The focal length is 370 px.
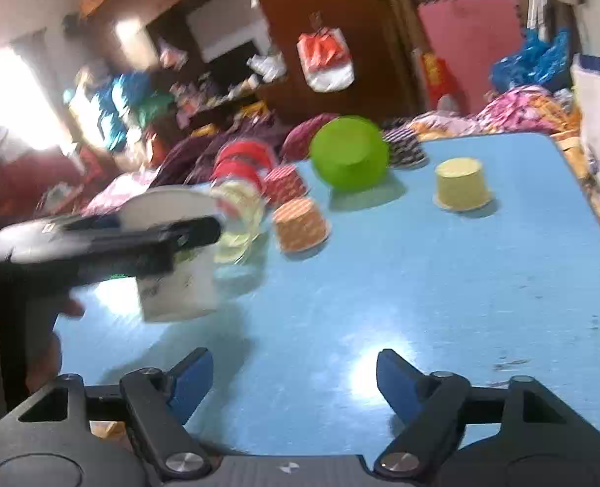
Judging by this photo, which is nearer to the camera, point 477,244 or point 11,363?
point 11,363

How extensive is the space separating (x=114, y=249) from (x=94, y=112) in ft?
12.357

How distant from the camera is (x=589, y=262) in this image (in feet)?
0.567

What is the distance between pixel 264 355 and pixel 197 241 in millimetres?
79

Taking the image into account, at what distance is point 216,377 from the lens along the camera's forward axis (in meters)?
0.211

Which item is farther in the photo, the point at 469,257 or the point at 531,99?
the point at 531,99

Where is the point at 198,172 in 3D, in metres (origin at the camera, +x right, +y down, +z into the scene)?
(-0.354, -0.253, 1.246)

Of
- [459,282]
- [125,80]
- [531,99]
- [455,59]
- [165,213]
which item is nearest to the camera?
[459,282]

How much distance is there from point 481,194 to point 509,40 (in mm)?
2549

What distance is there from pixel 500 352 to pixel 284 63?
2660 mm

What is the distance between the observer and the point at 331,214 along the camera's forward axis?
337 mm

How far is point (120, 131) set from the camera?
9.997 ft

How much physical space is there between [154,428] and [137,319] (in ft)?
0.887

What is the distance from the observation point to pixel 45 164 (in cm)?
266.0

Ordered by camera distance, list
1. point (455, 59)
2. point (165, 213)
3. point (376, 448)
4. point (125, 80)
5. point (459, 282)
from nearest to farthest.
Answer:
point (376, 448), point (459, 282), point (165, 213), point (455, 59), point (125, 80)

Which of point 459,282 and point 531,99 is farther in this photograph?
point 531,99

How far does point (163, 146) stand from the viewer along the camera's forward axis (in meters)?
2.970

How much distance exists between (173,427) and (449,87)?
2662mm

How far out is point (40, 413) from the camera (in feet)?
0.209

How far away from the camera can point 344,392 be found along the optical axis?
0.565ft

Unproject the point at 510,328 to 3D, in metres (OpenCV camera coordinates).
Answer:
(0.109, 0.042, 0.164)

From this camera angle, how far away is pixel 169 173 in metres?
1.374

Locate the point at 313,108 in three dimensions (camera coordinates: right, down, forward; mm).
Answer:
(99, -975, 2524)
